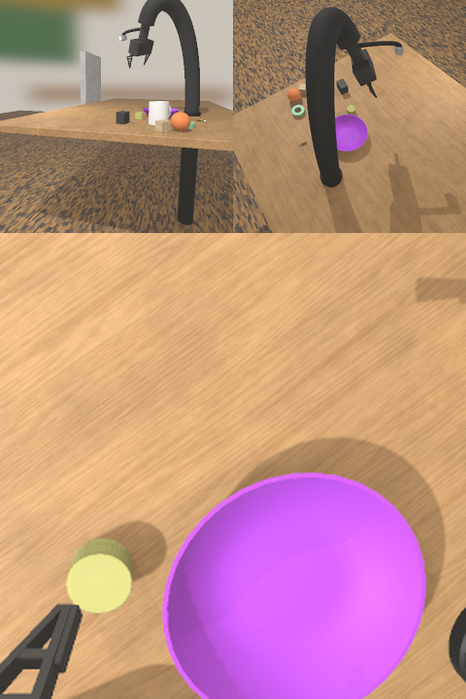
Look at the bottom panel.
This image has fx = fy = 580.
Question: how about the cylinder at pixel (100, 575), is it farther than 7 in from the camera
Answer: yes

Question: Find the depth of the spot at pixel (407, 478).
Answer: The estimated depth of the spot at pixel (407, 478) from the camera is 16.7 in.

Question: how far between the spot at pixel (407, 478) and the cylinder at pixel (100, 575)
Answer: Between the spot at pixel (407, 478) and the cylinder at pixel (100, 575), the distance is 9.0 in.

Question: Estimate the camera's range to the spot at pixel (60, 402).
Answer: The spot at pixel (60, 402) has a depth from the camera of 14.7 in.

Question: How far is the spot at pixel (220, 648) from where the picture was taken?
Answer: The spot at pixel (220, 648) is at a depth of 16.3 in.

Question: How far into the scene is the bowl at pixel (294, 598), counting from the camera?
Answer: Along the camera's viewing axis, the bowl at pixel (294, 598) is 16.8 in out.

